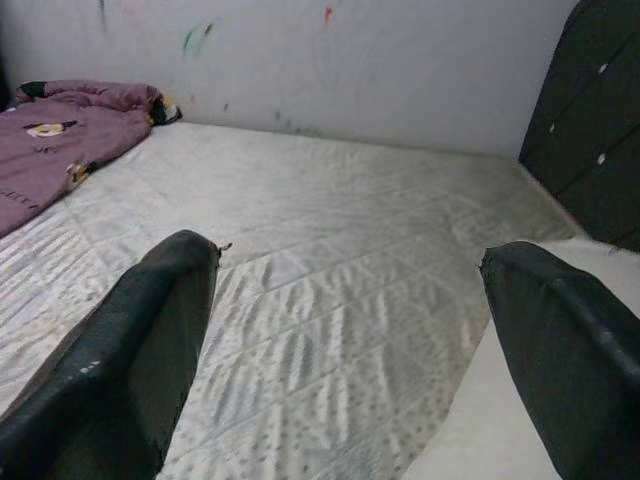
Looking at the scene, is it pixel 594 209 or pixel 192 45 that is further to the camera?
pixel 192 45

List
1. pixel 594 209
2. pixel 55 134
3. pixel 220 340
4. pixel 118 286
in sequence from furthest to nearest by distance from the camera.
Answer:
pixel 55 134 > pixel 594 209 > pixel 220 340 > pixel 118 286

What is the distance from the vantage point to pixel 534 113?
1.229m

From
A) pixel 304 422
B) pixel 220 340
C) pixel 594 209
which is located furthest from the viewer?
pixel 594 209

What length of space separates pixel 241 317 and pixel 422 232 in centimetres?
45.0

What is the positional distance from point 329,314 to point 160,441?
0.575 meters

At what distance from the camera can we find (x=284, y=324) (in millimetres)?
612

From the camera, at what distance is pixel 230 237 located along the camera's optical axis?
0.797 m

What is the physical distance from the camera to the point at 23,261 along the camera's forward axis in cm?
69.0

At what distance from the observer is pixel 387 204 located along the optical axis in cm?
97.5

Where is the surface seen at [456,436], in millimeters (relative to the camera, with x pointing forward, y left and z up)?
(391, -132, -194)

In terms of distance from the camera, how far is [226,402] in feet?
1.608

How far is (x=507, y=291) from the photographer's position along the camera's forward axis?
3.57 inches

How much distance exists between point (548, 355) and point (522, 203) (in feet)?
3.536

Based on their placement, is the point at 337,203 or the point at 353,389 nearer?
the point at 353,389

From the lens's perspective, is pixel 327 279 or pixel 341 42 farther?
pixel 341 42

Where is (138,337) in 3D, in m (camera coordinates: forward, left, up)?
(0.060, 0.027, -0.015)

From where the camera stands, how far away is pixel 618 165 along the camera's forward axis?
854mm

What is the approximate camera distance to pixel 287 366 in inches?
21.45

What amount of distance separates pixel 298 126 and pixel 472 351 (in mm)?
982

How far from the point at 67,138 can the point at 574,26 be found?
4.538 feet

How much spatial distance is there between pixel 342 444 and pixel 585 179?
862 mm

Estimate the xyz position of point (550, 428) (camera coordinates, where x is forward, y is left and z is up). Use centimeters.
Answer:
(7.6, -4.3, -3.6)
